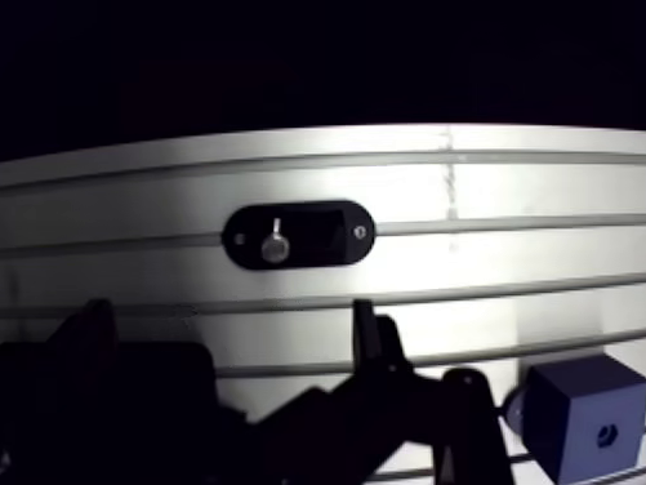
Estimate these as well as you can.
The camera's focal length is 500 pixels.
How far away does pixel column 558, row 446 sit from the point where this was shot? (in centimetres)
30.2 centimetres
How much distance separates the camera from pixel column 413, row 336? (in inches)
14.0 inches
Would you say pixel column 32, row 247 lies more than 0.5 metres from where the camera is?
nope
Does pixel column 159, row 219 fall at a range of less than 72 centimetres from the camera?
yep
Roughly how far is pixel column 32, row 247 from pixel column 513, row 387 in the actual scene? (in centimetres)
40.1 centimetres
